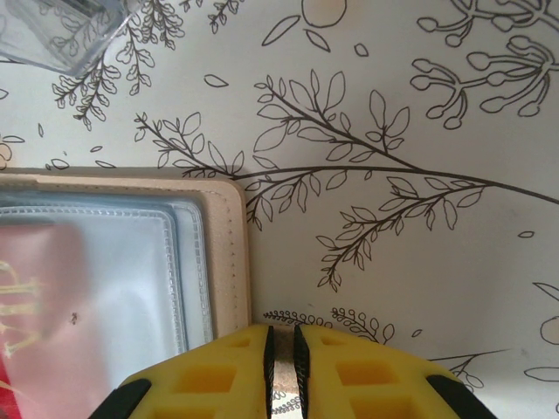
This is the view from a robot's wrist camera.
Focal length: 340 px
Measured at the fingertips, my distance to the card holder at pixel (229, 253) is 2.9 cm.
